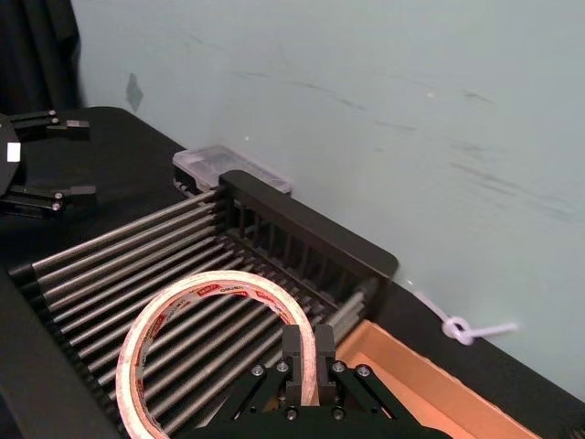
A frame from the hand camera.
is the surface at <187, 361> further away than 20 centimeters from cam yes
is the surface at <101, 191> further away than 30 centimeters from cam yes
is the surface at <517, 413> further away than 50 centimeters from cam no
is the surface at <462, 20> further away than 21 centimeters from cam yes
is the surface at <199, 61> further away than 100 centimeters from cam no
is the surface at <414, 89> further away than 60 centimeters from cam no
